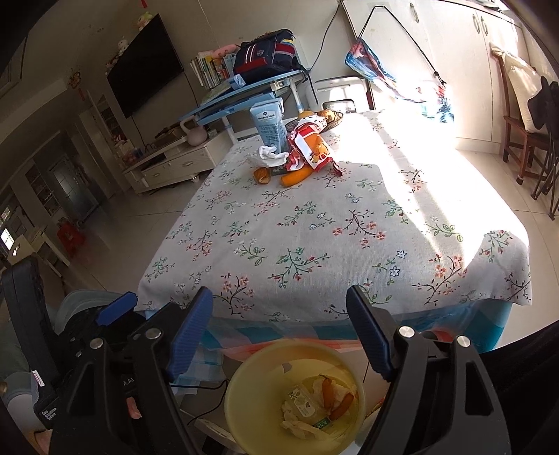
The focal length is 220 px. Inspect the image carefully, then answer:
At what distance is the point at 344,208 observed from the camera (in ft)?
0.771

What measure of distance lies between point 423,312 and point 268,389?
13.49 inches

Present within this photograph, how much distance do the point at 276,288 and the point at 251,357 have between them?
19.8cm

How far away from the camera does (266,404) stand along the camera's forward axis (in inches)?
13.77

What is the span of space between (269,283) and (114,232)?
98.59 inches

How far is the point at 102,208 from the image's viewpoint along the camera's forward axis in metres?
3.193

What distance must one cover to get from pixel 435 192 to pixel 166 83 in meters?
2.211

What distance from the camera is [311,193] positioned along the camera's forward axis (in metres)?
0.278

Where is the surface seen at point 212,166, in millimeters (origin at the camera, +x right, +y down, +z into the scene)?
(-523, -534, 1552)

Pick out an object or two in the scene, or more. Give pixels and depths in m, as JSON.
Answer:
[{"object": "yellow bin", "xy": [252, 382], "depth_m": 0.316}, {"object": "blue carton", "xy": [269, 124], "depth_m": 0.280}, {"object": "red snack wrapper", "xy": [311, 145], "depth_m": 0.299}, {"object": "floral cloth", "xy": [314, 228], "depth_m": 0.228}, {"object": "white tissue", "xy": [267, 158], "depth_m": 0.287}]

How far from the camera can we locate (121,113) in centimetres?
189.2

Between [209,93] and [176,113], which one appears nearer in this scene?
[209,93]

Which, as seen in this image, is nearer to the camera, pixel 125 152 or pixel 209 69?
pixel 209 69

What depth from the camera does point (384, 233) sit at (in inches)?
7.35

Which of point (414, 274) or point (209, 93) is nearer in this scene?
point (414, 274)

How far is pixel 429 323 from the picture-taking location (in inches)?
8.10

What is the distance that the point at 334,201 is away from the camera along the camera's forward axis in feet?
0.824

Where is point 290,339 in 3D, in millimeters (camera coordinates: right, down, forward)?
(16, 157, 297)
